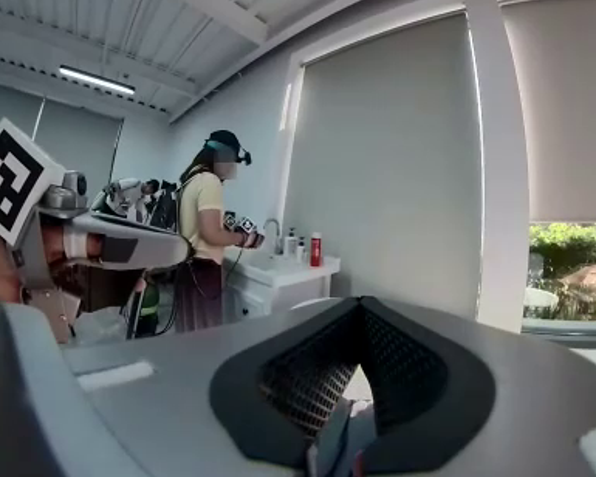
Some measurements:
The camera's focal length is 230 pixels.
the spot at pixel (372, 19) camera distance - 1.2 m
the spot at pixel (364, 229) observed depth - 1.5 m
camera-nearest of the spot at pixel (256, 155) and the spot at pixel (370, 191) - The spot at pixel (370, 191)
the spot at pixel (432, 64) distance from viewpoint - 1.1 m
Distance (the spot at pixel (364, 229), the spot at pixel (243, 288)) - 0.8 m
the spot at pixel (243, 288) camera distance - 1.3 m
